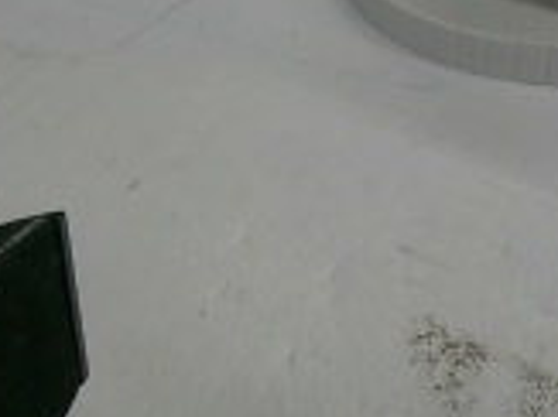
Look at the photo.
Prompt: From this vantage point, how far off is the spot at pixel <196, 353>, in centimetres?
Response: 18.2

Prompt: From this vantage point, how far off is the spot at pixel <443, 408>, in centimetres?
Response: 16.1

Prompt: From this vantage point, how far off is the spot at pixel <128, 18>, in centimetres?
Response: 29.8

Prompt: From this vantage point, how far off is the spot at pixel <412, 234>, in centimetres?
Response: 19.9

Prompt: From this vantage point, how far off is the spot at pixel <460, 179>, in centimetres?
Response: 21.1

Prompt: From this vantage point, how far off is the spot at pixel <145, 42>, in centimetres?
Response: 28.4

